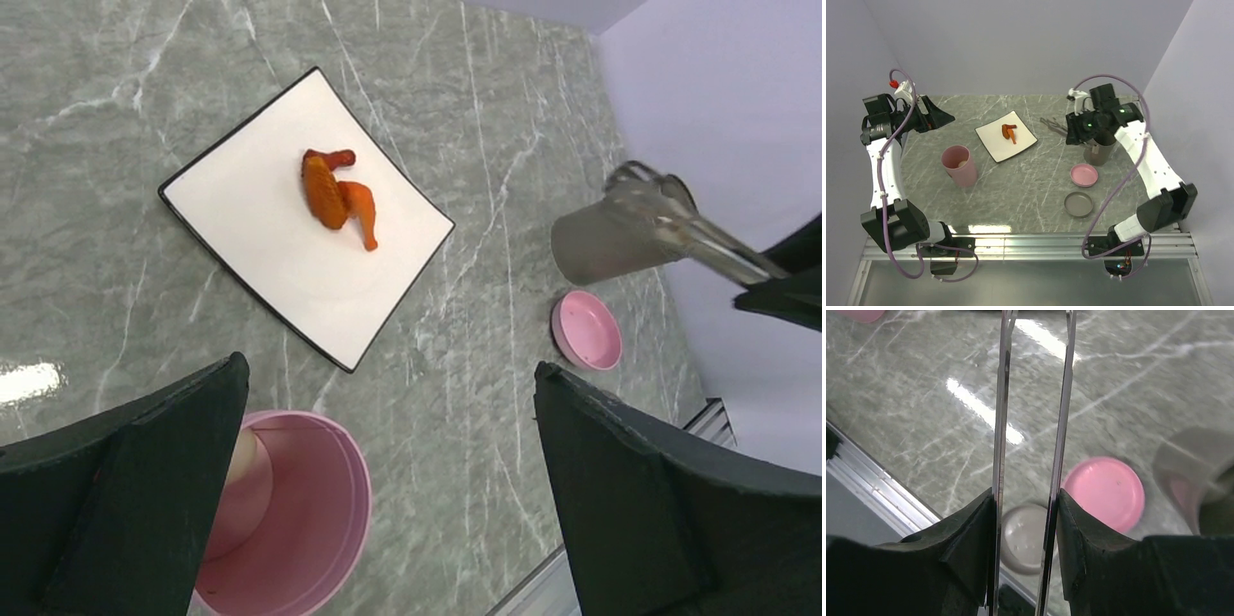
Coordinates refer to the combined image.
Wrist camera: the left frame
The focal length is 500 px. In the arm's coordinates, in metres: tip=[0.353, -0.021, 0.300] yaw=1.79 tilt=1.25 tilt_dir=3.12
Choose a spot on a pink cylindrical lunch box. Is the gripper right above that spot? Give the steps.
Pink cylindrical lunch box: pixel (308, 526)
Where the gripper would land: (179, 422)
Error right in the picture ≈ 0.071 m
Error up in the picture ≈ -0.068 m
Picture right, in the arm's axes = (cos(yaw), sin(yaw)) = (cos(1.79), sin(1.79)) = (-0.217, 0.976)
Picture up, in the arm's axes = (-sin(yaw), cos(yaw)) = (-0.976, -0.217)
Move = error right · picture right + error up · picture up = 0.071 · (-0.217, 0.976) + (-0.068) · (-0.976, -0.217) = (0.051, 0.084) m
New position = tip + move = (0.353, -0.021) + (0.051, 0.084) = (0.404, 0.063) m
Length of the move = √(0.051² + 0.084²) = 0.098 m
Lined up (within 0.02 m)? 0.098 ≥ 0.02, so no
